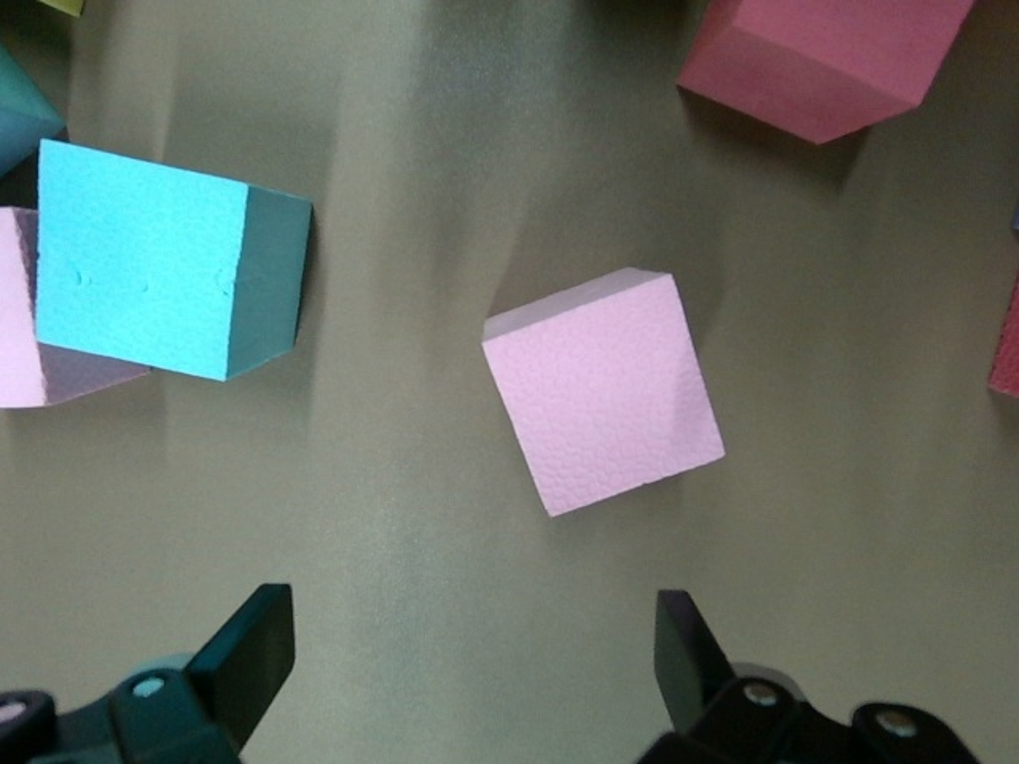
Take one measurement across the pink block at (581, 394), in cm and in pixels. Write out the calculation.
Physical size ≈ 5.8 cm
Edges: (511, 419), (694, 356)
Size in the image = sqrt((694 - 511)^2 + (419 - 356)^2) = 194 px
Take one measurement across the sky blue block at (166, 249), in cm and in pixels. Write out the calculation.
Physical size ≈ 5.8 cm
Edges: (142, 362), (183, 171)
Size in the image = sqrt((183 - 142)^2 + (362 - 171)^2) = 195 px
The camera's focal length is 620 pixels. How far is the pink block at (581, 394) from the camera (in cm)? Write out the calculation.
Depth = focal length * physical size / size in the image = 620 * 5.8 / 194 = 18.5 cm
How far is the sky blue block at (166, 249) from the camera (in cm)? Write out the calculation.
Depth = focal length * physical size / size in the image = 620 * 5.8 / 195 = 18.4 cm
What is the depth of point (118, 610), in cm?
27.3
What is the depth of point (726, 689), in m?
0.11
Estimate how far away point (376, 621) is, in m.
0.27
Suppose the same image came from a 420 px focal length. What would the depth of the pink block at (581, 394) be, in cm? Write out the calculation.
Depth = focal length * physical size / size in the image = 420 * 5.8 / 194 = 12.6 cm
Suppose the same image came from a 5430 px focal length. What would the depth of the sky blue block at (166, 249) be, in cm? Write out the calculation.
Depth = focal length * physical size / size in the image = 5430 * 5.8 / 195 = 161.5 cm
